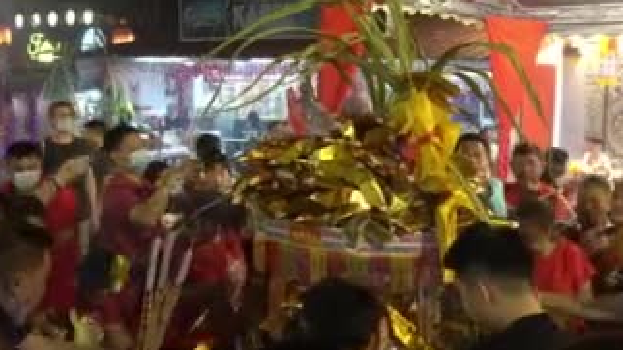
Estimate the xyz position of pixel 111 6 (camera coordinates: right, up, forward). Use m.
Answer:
(-3.15, 2.64, 14.96)

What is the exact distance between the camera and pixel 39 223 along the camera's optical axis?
4.41 meters

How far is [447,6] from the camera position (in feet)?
23.4

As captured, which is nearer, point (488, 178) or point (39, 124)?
point (488, 178)

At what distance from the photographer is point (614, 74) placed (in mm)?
9541

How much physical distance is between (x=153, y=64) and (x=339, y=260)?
986cm

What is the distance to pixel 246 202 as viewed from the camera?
9.66 feet

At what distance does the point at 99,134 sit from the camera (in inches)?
278

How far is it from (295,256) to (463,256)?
0.56 m

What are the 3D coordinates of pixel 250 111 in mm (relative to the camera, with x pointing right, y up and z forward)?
(-719, 754, 11229)

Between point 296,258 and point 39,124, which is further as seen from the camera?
point 39,124

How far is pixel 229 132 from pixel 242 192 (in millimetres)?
8704

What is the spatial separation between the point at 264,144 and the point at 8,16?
1668 centimetres

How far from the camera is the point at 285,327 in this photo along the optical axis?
8.97 feet

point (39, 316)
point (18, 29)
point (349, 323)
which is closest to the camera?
point (349, 323)

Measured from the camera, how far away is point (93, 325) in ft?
10.2

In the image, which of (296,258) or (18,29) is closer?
(296,258)

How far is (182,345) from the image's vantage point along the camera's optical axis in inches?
118

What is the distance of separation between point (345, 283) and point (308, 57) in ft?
2.92

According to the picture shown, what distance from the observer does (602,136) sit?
9.76m

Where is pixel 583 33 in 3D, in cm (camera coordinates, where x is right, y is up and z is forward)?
(259, 134, 901)

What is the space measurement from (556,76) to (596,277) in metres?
5.61

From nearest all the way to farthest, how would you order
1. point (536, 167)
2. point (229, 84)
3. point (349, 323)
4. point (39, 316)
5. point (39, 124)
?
1. point (349, 323)
2. point (39, 316)
3. point (536, 167)
4. point (229, 84)
5. point (39, 124)
